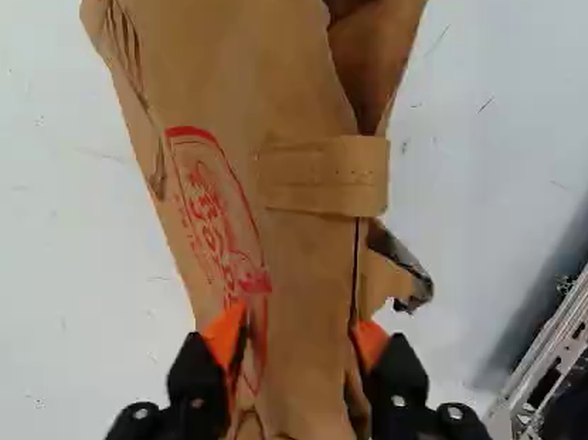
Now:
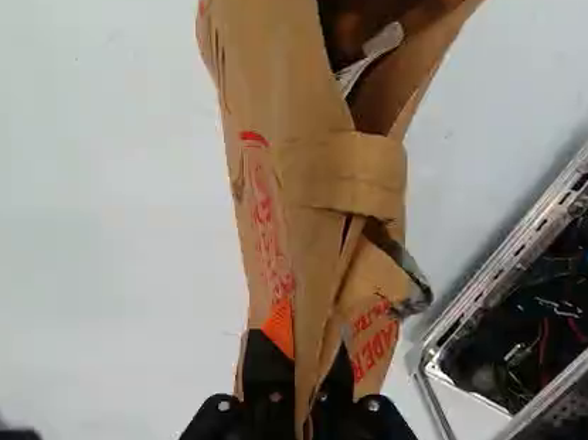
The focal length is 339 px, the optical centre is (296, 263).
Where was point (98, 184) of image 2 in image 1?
out of view
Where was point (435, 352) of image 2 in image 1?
[530, 418]
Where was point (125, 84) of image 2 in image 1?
out of view
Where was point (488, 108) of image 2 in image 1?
[538, 49]
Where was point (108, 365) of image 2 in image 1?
out of view
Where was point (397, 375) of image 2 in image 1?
hidden
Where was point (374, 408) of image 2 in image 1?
on the gripper
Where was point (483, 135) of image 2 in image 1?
[538, 91]
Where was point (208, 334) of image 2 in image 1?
out of view
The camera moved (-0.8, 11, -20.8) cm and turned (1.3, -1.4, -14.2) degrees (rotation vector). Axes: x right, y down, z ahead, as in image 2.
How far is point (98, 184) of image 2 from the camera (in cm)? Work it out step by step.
Same point in image 1: out of view, so can't triangulate
Depth by eye ≈ 62.2 cm
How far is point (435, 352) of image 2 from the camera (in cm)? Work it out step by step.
Same point in image 1: (530, 418)
Lens distortion: small
With the camera's turn undone = (530, 418) rotated by (-1.3, 1.4, 14.2) degrees = (498, 485)
Parallax in y = 485 − 352 = 133 px
Pixels from centre = 485 − 263 = 222 px
Depth = (focal length × move down − pixels from centre × move ahead) / parallax = (339 × 11 − 222 × (-20.8)) / 133 = (3729 − (-4617.6)) / 133 = 8346.6 / 133 = 62.8 cm
